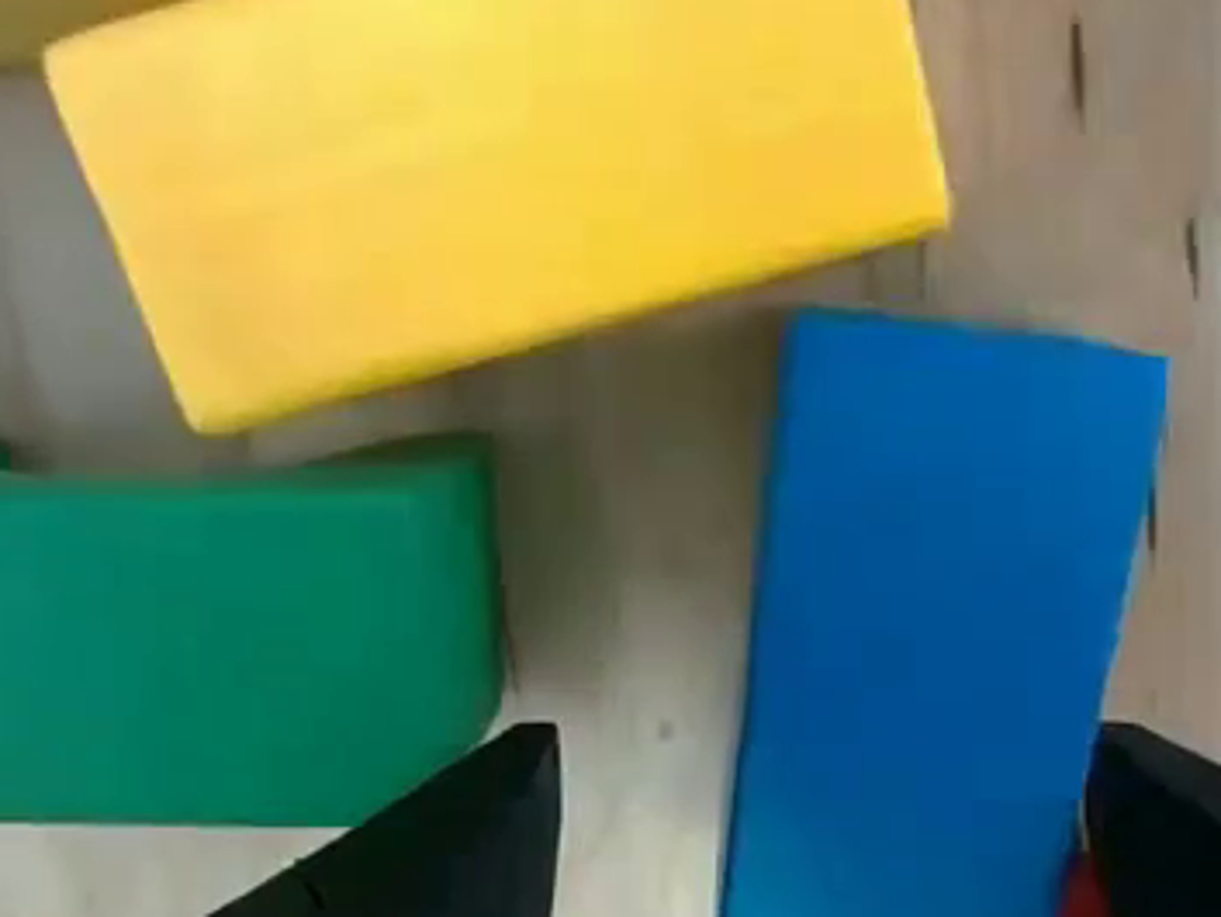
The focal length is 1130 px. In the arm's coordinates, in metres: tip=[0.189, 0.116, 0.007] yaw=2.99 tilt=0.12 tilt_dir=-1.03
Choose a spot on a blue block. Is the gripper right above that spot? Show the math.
Blue block: pixel (932, 666)
Spot straight below the gripper: (856, 785)
Offset right in the image ≈ 0.005 m
Offset up in the image ≈ 0.017 m
Image right, in the arm's axes = (cos(yaw), sin(yaw)) = (cos(2.99), sin(2.99)) = (-0.989, 0.151)
Image up, in the arm's axes = (-sin(yaw), cos(yaw)) = (-0.151, -0.989)
Move = offset right × image right + offset up × image up = 0.005 × (-0.989, 0.151) + 0.017 × (-0.151, -0.989) = (-0.008, -0.016) m
New position = tip + move = (0.189, 0.116) + (-0.008, -0.016) = (0.181, 0.100) m
Length of the move = √((-0.008)² + (-0.016)²) = 0.018 m
Lined up (within 0.02 m)? 0.018 < 0.02, so yes
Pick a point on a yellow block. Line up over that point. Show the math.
Yellow block: pixel (492, 157)
Spot straight below the gripper: (856, 785)
Offset right in the image ≈ -0.029 m
Offset up in the image ≈ 0.055 m
Image right, in the arm's axes = (cos(yaw), sin(yaw)) = (cos(2.99), sin(2.99)) = (-0.989, 0.151)
Image up, in the arm's axes = (-sin(yaw), cos(yaw)) = (-0.151, -0.989)
Move = offset right × image right + offset up × image up = -0.029 × (-0.989, 0.151) + 0.055 × (-0.151, -0.989) = (0.020, -0.059) m
New position = tip + move = (0.189, 0.116) + (0.020, -0.059) = (0.209, 0.057) m
Length of the move = √(0.020² + (-0.059)²) = 0.062 m
Already lined up (within 0.02 m)? 0.062 ≥ 0.02, so no
